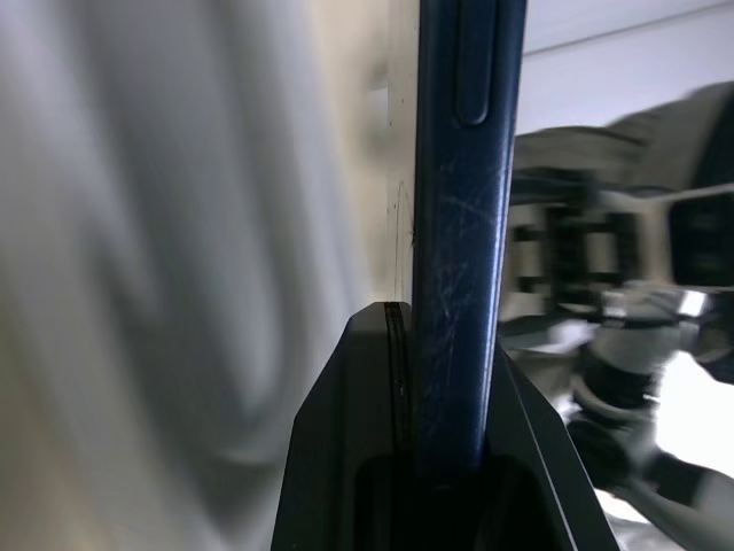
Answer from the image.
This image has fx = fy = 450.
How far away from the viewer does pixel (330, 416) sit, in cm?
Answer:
Pixel (330, 416) sits 6.5cm from the camera.
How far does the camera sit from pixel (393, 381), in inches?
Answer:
The range from the camera to pixel (393, 381) is 2.7in.
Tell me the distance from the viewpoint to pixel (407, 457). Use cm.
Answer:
From where the picture was taken, pixel (407, 457) is about 6.0cm away.
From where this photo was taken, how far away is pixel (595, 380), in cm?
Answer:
Looking through the camera, pixel (595, 380) is about 34.9cm away.
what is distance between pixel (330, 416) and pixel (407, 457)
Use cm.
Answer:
The distance of pixel (330, 416) from pixel (407, 457) is about 1.2cm.
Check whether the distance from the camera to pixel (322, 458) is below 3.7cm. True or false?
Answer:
False.
